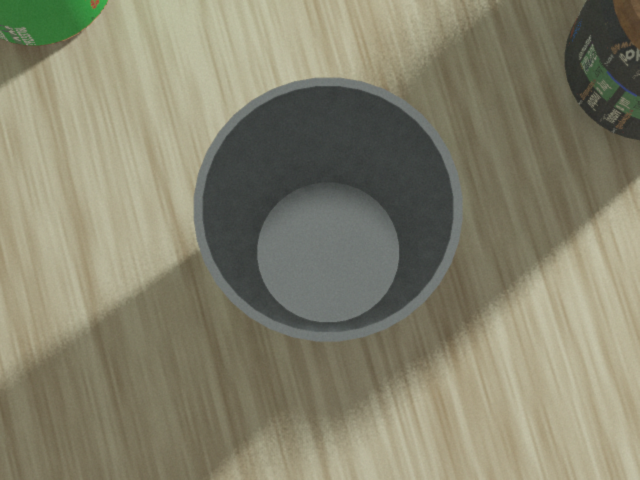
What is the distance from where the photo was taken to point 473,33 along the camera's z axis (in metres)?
0.550

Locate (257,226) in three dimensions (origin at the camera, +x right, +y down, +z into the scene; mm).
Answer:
(-25, -5, 525)

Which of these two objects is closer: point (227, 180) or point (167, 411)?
point (227, 180)

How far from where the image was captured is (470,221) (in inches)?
21.11

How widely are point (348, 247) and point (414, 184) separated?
57 millimetres

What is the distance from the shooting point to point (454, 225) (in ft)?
1.442

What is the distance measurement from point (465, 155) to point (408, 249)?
0.178ft

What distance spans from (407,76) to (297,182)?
0.066 meters

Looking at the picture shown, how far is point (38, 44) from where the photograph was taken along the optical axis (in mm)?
544

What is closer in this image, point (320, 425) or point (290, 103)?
point (290, 103)

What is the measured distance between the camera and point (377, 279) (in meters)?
0.528

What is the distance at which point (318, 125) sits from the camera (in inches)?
18.90

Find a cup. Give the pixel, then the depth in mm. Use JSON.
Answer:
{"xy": [327, 209], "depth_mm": 533}

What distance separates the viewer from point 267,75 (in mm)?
547

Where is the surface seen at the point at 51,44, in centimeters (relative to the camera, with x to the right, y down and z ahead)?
(-11.2, -8.2, 55.0)

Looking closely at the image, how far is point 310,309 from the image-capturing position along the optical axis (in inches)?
20.72

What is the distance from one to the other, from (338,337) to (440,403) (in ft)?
0.344

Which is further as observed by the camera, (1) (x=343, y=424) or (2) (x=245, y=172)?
(1) (x=343, y=424)
